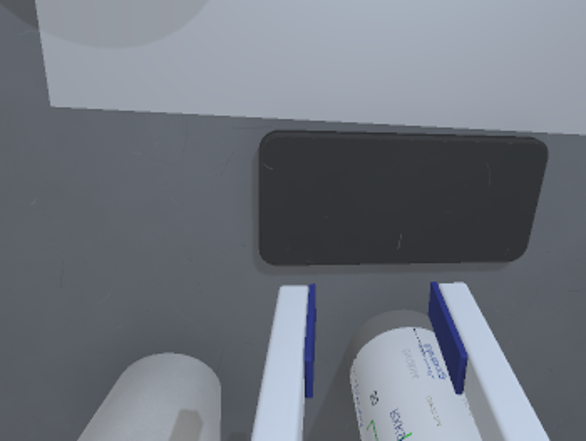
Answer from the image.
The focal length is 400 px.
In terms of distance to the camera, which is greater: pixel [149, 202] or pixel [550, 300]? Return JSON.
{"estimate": "pixel [550, 300]"}
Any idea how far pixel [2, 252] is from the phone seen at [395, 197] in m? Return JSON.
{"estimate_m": 0.197}
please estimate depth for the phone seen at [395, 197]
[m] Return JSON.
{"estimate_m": 0.198}
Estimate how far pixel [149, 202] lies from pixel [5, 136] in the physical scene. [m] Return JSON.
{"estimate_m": 0.067}
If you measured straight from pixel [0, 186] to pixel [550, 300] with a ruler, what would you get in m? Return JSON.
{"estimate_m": 0.305}
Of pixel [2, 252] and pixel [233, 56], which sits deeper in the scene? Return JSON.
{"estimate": "pixel [2, 252]"}
